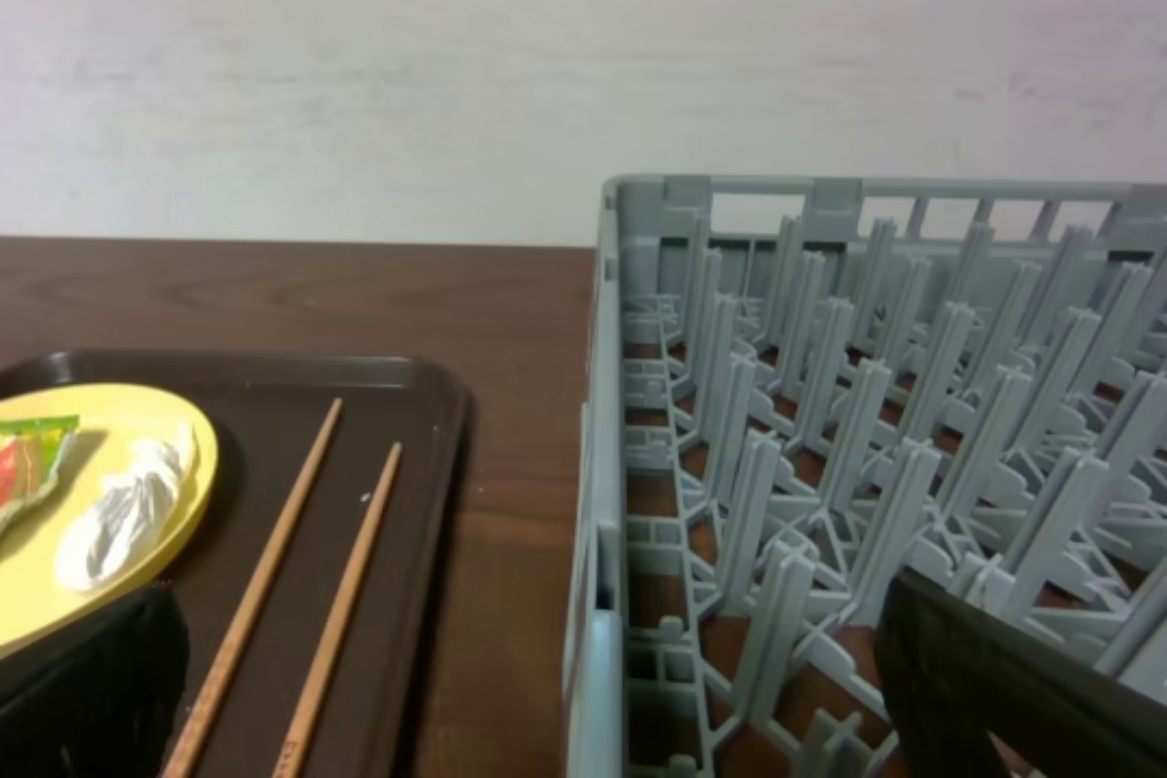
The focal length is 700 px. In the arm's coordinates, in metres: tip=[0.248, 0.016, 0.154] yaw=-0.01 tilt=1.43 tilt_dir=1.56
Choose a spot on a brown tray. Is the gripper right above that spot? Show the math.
Brown tray: at (260, 392)
Where the gripper would land: below the picture
Gap right in the picture ~ -0.162 m
Gap up in the picture ~ 0.294 m
Picture right, in the arm's axes = (cos(yaw), sin(yaw)) = (cos(-0.01), sin(-0.01)) = (1.000, -0.010)
Picture up, in the arm's axes = (-sin(yaw), cos(yaw)) = (0.010, 1.000)
Move = gap right * picture right + gap up * picture up = -0.162 * (1.000, -0.010) + 0.294 * (0.010, 1.000) = (-0.159, 0.296) m
Goal = tip + move = (0.248, 0.016) + (-0.159, 0.296) = (0.089, 0.312) m
Distance to move = sqrt((-0.159)**2 + 0.296**2) = 0.336 m
Lined up (within 0.02 m)? 0.336 >= 0.02, so no
